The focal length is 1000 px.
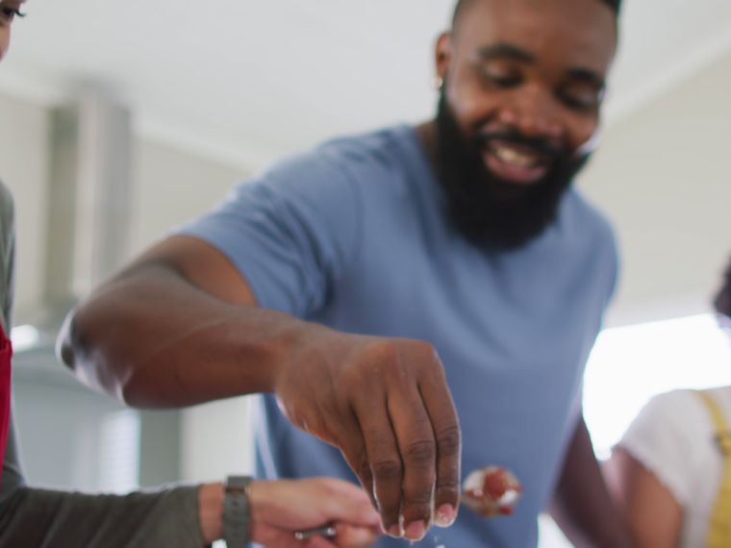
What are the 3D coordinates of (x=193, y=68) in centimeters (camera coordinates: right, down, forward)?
(-62, -74, 366)

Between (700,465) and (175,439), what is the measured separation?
2.89m

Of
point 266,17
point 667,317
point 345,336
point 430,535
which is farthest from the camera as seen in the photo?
point 667,317

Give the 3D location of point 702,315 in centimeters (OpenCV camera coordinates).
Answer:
(134, 17, 393)

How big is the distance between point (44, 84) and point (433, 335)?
303cm

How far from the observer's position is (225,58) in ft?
11.8

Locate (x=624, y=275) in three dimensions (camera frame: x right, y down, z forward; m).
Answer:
(1.10, 0.01, 4.22)

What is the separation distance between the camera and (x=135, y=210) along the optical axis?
3.98 m

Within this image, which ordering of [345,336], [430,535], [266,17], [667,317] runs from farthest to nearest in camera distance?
1. [667,317]
2. [266,17]
3. [430,535]
4. [345,336]

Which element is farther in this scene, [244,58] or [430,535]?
[244,58]

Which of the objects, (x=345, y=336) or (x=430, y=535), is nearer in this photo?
(x=345, y=336)

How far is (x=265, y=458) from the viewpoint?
3.52ft

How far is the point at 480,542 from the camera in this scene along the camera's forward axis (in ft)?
3.52

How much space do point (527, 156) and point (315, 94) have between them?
2.96 meters

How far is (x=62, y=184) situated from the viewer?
3712mm

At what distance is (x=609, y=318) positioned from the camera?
428 centimetres

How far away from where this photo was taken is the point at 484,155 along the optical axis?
1088mm

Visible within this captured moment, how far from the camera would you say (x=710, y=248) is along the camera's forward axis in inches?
154

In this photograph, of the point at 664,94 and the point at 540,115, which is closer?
the point at 540,115

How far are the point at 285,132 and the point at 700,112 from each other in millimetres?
1740

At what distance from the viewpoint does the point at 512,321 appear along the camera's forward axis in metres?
1.12

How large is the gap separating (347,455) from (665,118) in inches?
156

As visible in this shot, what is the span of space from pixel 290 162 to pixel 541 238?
349mm
